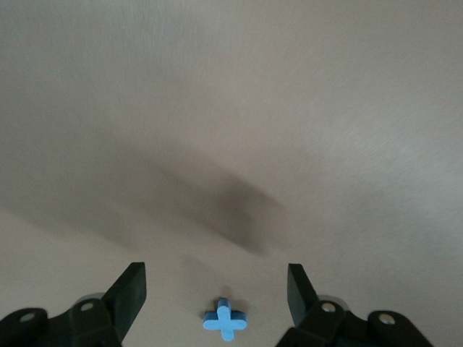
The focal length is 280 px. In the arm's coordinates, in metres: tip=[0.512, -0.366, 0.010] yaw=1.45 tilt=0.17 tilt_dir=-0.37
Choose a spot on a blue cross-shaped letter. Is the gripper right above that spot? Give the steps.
Blue cross-shaped letter: at (227, 321)
Going straight down, the gripper lands at: (219, 263)
Offset right in the image ≈ 0.004 m
Offset up in the image ≈ -0.040 m
Image right, in the arm's axes = (cos(yaw), sin(yaw)) = (cos(1.45), sin(1.45)) = (0.121, 0.993)
Image up, in the arm's axes = (-sin(yaw), cos(yaw)) = (-0.993, 0.121)
Move = offset right × image right + offset up × image up = 0.004 × (0.121, 0.993) + (-0.040) × (-0.993, 0.121) = (0.040, -0.001) m
Target = tip + move = (0.512, -0.366) + (0.040, -0.001) = (0.552, -0.367) m
Length of the move = √(0.040² + (-0.001)²) = 0.040 m
Lined up (within 0.02 m)? 0.040 ≥ 0.02, so no
